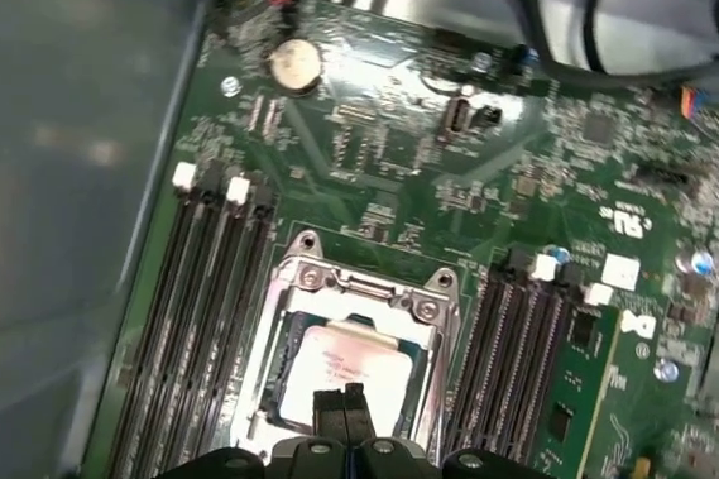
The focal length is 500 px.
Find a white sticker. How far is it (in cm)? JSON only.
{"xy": [622, 269], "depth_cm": 19.6}
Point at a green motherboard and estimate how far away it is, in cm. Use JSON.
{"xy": [417, 148], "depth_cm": 20.0}
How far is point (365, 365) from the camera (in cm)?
18.8
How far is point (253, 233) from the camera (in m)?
0.196
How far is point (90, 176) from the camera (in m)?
0.147
